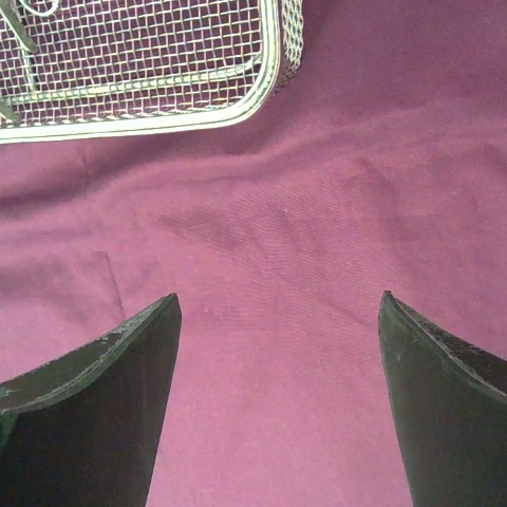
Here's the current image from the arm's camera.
[INFO] the cloth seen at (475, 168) from gripper fingertips: 5.0 inches
